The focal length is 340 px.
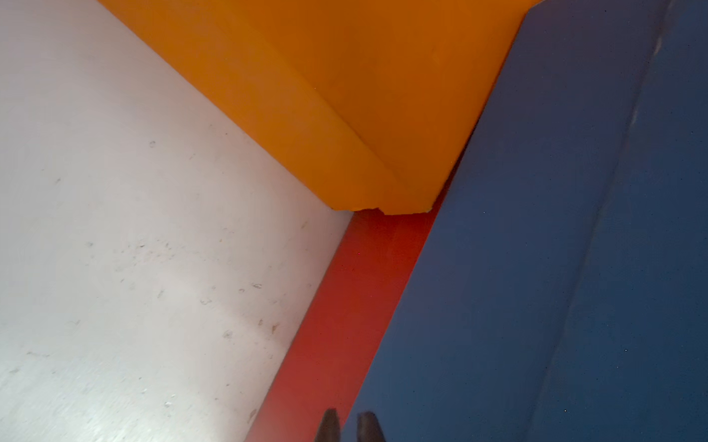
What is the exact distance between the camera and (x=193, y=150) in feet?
0.747

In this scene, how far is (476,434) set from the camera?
106mm

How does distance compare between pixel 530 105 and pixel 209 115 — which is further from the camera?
pixel 209 115

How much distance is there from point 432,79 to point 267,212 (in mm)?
144

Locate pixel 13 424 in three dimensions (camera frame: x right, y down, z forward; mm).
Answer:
(-193, 108, 178)

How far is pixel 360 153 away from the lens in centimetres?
17.0

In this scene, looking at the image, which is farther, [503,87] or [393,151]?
[503,87]

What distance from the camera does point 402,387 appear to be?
0.454ft

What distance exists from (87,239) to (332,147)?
15.7 centimetres

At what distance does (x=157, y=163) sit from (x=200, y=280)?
0.078 metres

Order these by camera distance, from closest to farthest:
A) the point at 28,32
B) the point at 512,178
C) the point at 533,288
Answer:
the point at 533,288, the point at 512,178, the point at 28,32

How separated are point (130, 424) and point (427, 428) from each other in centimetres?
19.9

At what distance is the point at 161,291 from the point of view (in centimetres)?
21.7

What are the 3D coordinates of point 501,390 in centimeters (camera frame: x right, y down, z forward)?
(4.8, 5.2, 10.7)

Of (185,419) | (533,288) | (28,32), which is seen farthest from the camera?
(185,419)

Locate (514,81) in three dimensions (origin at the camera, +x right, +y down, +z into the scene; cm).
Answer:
(8.7, -7.1, 19.0)

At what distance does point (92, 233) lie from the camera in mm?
198

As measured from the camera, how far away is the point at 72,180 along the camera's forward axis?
19.4 cm

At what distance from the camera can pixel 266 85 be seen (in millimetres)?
169

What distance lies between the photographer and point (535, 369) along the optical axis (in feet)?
0.336

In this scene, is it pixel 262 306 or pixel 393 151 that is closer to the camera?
pixel 393 151

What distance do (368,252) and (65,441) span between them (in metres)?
0.217

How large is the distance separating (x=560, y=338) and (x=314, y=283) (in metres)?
0.197
